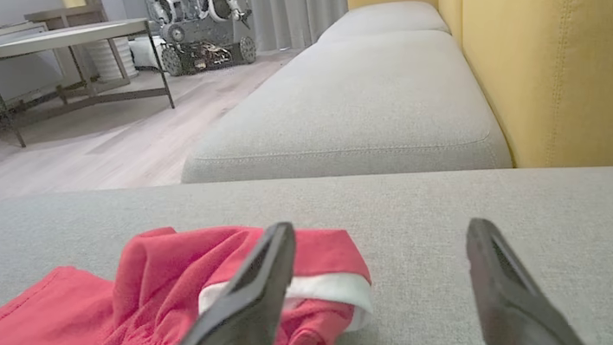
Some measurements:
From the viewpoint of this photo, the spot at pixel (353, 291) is 22 centimetres away.
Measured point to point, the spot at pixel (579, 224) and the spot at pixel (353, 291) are 22 centimetres apart.
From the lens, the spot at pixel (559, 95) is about 53 centimetres away.
